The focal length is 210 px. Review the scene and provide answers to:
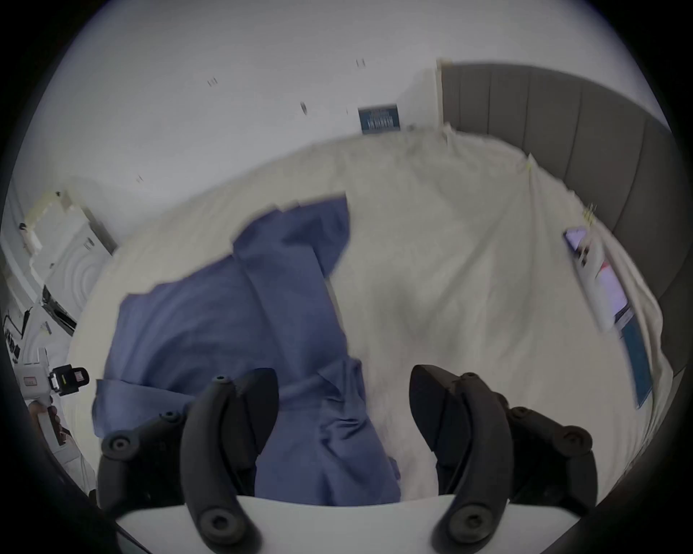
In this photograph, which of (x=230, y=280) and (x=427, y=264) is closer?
(x=427, y=264)

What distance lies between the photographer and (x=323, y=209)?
11.44 inches

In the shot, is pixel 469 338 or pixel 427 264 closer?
pixel 469 338

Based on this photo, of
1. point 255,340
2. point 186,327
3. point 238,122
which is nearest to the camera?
point 255,340

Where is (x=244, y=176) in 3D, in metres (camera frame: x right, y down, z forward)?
(-0.393, -0.385, 0.666)

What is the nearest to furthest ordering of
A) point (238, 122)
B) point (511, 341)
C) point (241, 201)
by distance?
point (511, 341) → point (241, 201) → point (238, 122)

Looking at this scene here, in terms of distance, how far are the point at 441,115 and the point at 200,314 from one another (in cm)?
106.8

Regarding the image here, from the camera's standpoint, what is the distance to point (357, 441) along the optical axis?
0.453ft

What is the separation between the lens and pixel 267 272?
23.9 centimetres

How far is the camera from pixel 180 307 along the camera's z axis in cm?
26.4

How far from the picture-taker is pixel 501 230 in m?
0.234

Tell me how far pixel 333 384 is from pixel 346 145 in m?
0.718

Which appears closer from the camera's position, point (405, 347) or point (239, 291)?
point (405, 347)

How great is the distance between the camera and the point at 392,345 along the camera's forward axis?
18.7cm

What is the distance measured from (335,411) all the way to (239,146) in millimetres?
1016

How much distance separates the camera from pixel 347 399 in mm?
163

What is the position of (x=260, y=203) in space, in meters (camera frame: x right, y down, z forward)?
(-0.202, -0.172, 0.436)

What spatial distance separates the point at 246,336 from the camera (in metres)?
0.219

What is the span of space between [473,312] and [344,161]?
1.619ft

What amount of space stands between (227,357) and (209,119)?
98.3 centimetres

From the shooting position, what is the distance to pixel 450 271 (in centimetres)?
21.9

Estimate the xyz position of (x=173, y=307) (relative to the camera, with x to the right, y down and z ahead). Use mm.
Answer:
(-297, 52, 268)

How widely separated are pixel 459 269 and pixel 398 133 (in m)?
0.688
